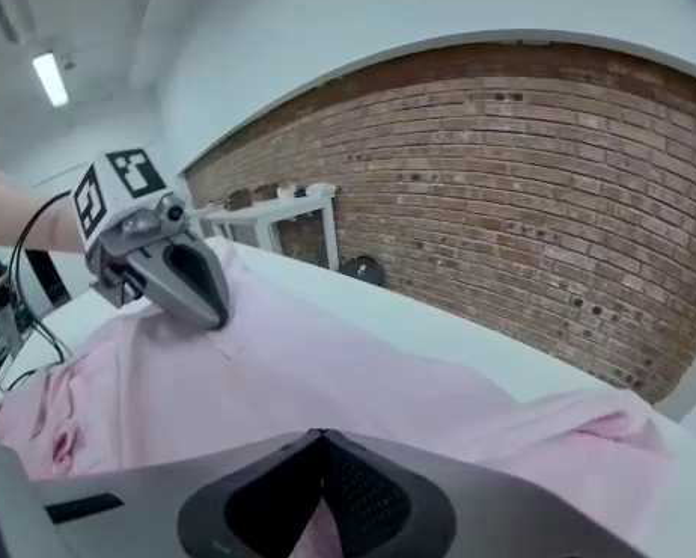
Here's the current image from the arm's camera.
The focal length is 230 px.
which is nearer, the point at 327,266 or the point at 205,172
It's the point at 327,266.
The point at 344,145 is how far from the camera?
1.28 metres, roughly.
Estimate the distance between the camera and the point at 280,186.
Looks like 1.75 metres.
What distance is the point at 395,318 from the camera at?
Looks like 0.21 metres.
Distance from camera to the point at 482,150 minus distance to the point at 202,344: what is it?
Around 0.69 metres, I think.
